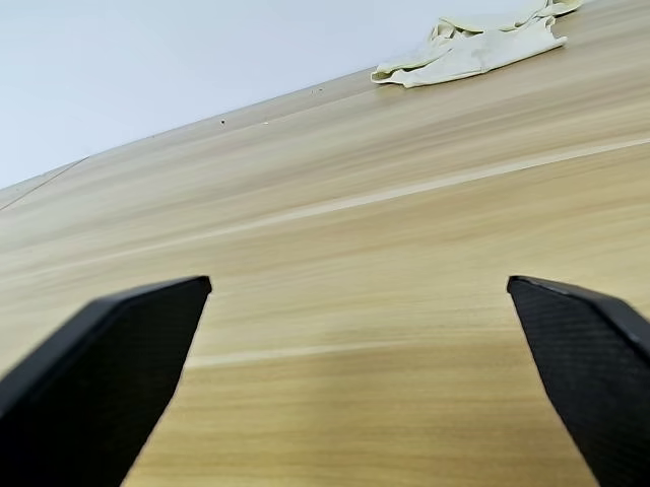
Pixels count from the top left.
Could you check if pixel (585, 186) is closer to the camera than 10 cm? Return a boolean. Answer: false
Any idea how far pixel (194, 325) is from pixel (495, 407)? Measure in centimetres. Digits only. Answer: 11.1
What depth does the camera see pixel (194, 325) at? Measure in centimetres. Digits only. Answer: 8.7
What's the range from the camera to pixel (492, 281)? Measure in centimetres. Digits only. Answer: 15.1
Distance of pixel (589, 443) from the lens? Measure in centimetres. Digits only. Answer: 6.1
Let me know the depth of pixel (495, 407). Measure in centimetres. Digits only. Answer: 11.6
